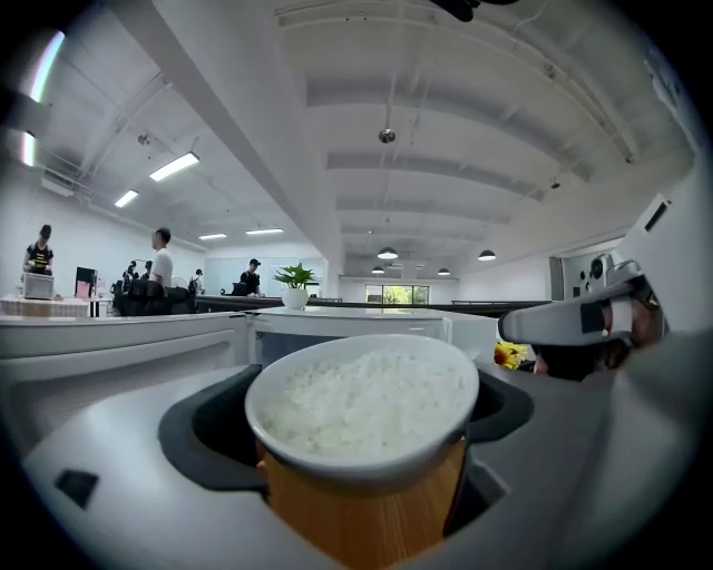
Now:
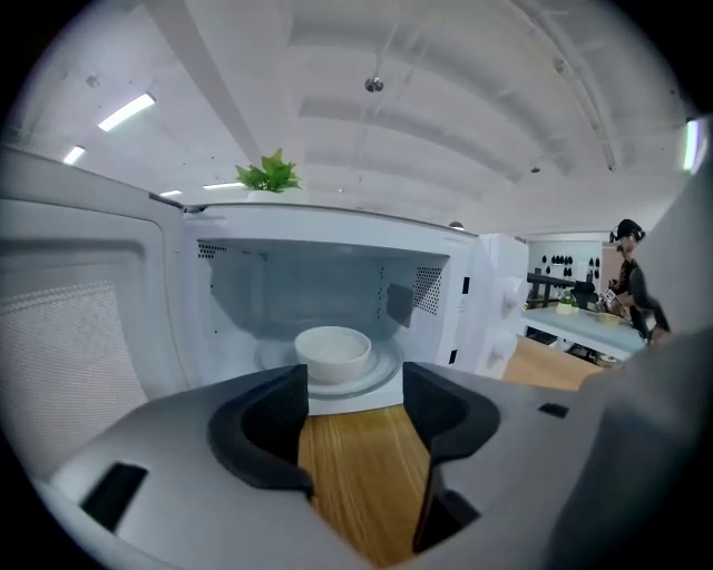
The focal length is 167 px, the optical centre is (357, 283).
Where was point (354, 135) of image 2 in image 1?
[377, 180]
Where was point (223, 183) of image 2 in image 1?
[264, 229]
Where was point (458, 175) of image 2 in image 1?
[482, 203]
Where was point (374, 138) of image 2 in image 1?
[396, 181]
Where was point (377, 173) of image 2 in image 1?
[403, 212]
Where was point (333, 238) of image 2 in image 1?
[331, 335]
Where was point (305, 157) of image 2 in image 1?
[336, 204]
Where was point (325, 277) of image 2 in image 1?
hidden
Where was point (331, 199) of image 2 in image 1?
[362, 240]
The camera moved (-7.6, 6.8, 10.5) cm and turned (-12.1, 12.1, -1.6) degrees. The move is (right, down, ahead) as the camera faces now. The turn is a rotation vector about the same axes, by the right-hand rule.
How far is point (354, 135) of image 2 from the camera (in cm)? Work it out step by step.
Same point in image 1: (377, 180)
Lens distortion: too large to triangulate
Depth by eye ≈ 273.3 cm
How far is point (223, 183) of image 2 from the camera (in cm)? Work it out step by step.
Same point in image 1: (264, 229)
Lens distortion: too large to triangulate
Depth by eye ≈ 307.5 cm
